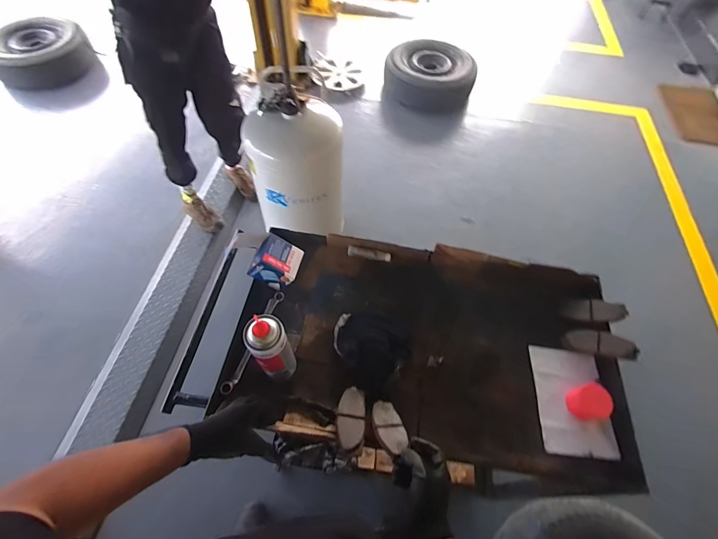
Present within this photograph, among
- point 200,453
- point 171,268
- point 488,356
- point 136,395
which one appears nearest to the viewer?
point 200,453

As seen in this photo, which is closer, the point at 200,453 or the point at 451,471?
the point at 200,453

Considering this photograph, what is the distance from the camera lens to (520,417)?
74.5 cm

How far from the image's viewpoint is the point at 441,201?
225.3 cm

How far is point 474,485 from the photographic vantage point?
1417mm

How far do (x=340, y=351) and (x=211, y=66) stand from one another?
131.4 cm

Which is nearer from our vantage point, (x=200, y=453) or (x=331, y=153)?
(x=200, y=453)

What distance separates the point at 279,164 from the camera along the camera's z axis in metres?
1.410

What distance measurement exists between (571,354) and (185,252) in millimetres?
1765

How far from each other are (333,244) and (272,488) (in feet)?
3.524

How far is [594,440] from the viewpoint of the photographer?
0.738 metres

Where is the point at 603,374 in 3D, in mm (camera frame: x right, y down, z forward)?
(533, 229, 796)

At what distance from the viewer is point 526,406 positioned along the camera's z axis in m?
0.761

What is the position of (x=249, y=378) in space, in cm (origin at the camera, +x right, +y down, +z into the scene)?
(-23.0, 22.9, 76.7)

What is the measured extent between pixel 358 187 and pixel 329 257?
1.548 metres

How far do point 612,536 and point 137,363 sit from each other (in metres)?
1.959

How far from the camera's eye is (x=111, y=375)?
1.570 meters

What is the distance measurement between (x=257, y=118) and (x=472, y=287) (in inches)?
40.54

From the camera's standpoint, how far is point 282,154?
1.391m

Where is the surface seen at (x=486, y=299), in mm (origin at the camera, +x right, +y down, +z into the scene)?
(296, 69, 844)

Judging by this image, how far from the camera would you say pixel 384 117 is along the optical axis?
106.38 inches

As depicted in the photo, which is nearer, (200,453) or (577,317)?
(200,453)

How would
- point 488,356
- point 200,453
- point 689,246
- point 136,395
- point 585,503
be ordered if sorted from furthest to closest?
1. point 689,246
2. point 136,395
3. point 585,503
4. point 488,356
5. point 200,453
